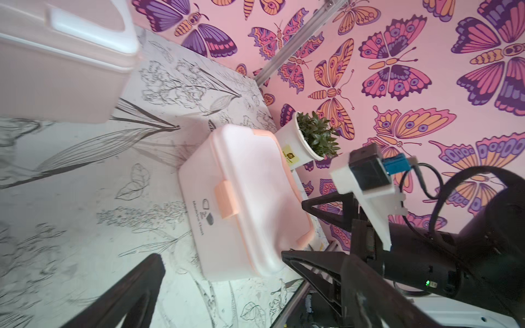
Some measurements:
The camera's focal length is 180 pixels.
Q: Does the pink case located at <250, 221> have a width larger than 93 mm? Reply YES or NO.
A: YES
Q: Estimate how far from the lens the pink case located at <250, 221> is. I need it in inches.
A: Somewhere near 9.4 in.
